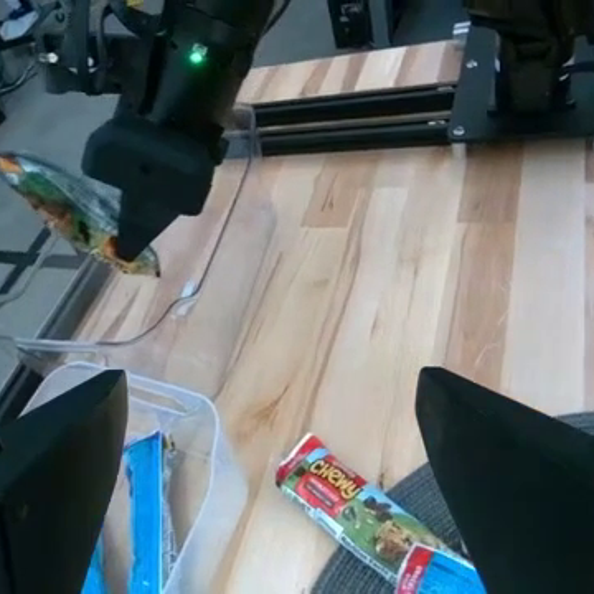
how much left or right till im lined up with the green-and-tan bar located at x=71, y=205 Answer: 10.3 cm left.
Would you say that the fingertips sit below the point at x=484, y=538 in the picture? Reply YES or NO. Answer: NO.
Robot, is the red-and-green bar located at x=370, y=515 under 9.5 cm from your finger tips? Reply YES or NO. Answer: NO.
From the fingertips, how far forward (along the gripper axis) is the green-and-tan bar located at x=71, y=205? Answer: 22.3 cm.
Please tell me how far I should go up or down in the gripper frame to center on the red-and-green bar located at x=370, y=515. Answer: 15.6 cm down.
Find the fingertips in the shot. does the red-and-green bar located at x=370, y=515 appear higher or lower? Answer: Lower.
